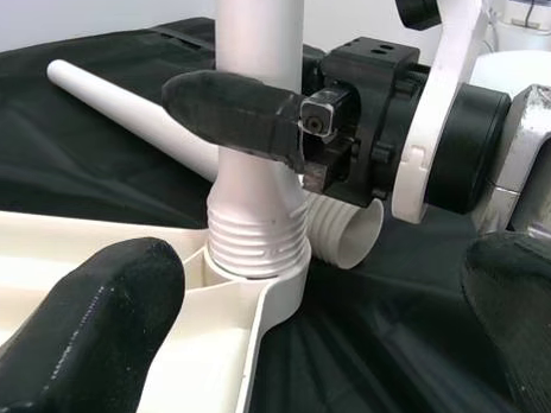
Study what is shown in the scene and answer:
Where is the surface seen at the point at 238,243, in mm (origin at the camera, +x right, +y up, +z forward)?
(-15, -16, 197)

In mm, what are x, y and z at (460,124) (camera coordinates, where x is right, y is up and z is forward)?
(58, 26, 148)

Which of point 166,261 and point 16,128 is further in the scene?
point 16,128

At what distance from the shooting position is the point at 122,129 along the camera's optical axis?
327mm

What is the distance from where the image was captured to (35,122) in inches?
12.78

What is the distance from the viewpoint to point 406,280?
234mm

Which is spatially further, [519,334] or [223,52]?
[223,52]

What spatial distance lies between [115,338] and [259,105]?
4.06 inches

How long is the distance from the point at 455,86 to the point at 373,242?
108 mm

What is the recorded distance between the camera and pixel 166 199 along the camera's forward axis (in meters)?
0.268

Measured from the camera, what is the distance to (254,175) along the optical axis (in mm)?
184

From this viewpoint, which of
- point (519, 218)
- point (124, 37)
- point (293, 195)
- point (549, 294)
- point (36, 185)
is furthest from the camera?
point (124, 37)

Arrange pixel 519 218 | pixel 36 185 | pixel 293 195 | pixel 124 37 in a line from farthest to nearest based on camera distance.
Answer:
pixel 124 37, pixel 36 185, pixel 293 195, pixel 519 218

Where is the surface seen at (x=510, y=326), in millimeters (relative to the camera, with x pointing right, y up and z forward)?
(42, -22, 83)

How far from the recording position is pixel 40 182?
0.260 metres

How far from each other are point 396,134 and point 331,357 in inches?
3.88

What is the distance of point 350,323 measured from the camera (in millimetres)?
213

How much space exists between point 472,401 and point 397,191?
91mm

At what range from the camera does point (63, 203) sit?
0.247 meters

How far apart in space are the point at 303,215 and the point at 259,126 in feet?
0.190

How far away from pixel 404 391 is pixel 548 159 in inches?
4.14

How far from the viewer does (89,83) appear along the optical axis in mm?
351
